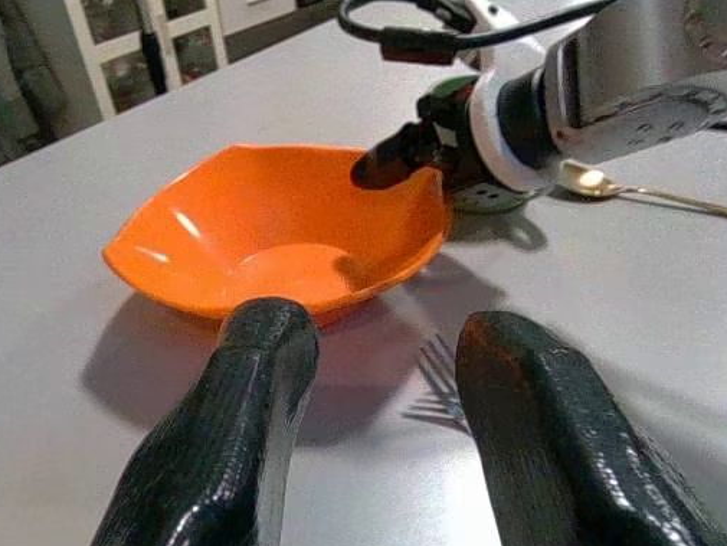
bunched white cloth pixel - Bunched white cloth not visible.
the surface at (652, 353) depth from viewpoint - 299 millimeters.
